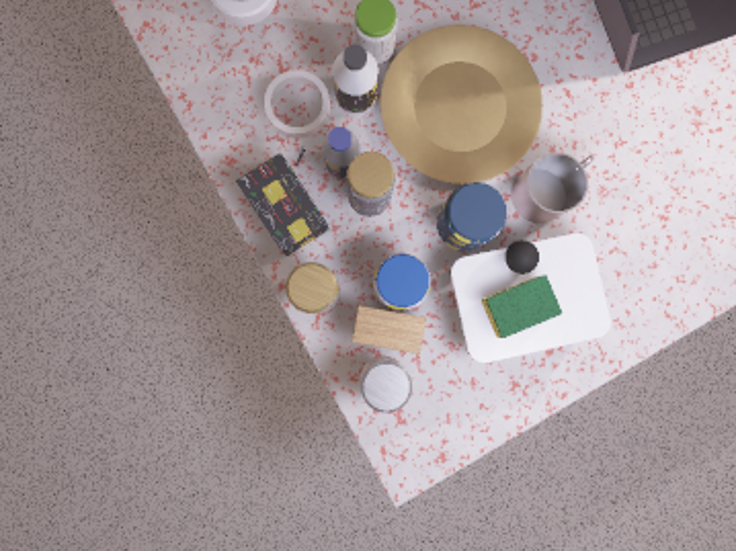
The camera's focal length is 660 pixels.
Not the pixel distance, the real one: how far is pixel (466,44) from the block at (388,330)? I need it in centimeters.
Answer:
45.0
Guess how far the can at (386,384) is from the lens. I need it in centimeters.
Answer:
83.6
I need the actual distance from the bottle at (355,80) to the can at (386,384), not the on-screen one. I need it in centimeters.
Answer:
39.7
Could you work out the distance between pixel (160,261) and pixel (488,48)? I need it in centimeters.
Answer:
107.1
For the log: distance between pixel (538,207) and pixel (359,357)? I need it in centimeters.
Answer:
33.0
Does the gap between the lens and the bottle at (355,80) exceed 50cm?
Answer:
Yes.
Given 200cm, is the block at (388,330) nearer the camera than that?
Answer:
Yes.
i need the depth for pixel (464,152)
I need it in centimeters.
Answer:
97.6
